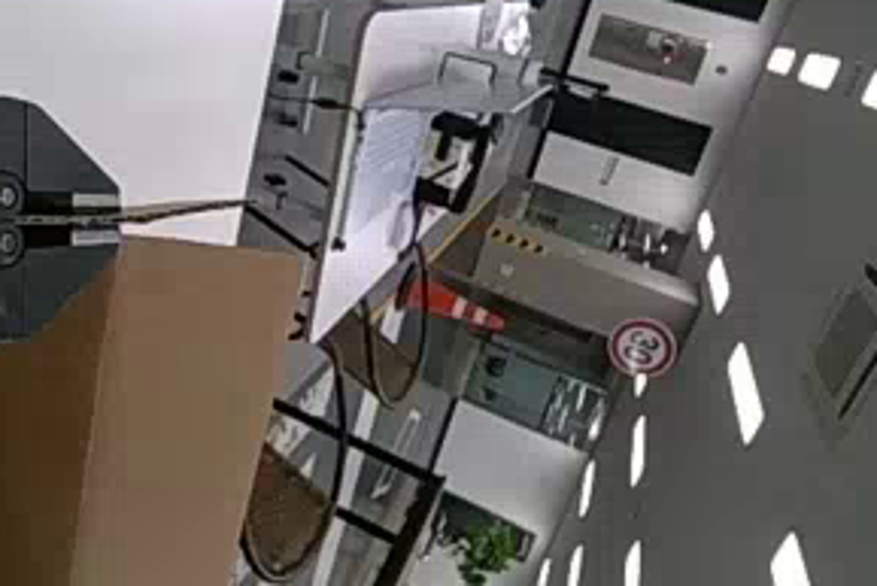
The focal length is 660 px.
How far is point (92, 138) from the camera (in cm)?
37.6
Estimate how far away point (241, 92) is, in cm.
49.6
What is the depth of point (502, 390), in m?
12.899
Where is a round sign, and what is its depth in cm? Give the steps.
Position in the image: (644, 344)
Edges: (608, 347), (675, 347)
Span in the image = 675 - 608 = 67 px
Real span ≈ 45.6 cm
Depth = focal length * real span / span in the image = 660 * 45.6 / 67 = 449.2 cm
